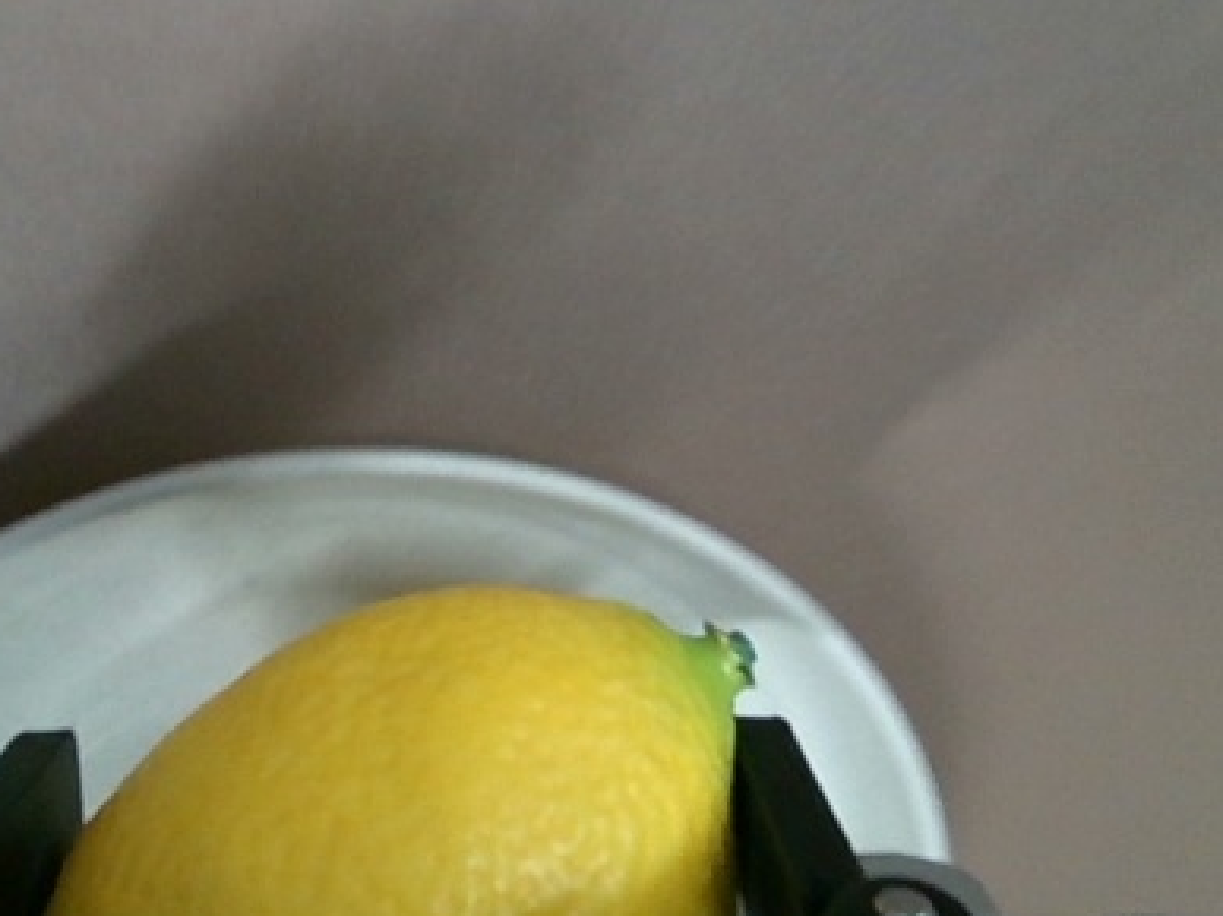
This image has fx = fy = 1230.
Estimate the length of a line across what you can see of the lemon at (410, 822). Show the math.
Actual span ≈ 6.8 cm
Edge pixels: (90, 822), (728, 822)
Span in pixels = 728 - 90 = 638 px
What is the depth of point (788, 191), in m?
0.180
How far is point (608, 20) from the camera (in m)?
0.169
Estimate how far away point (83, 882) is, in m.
0.126
